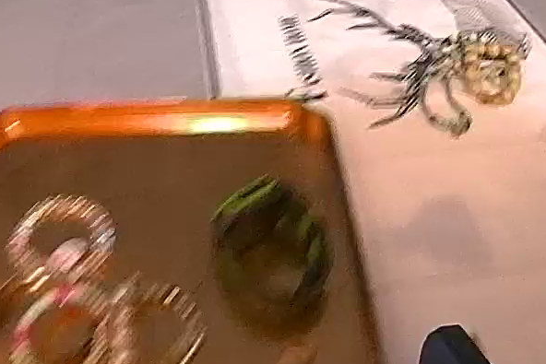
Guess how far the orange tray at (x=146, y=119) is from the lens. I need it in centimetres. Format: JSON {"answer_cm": 40.0}
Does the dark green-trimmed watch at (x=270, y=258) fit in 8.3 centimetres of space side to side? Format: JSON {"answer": true}
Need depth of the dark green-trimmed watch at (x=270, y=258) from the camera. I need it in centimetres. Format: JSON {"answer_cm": 30.6}
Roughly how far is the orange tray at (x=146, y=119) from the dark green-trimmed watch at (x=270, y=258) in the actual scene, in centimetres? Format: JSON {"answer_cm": 14.8}
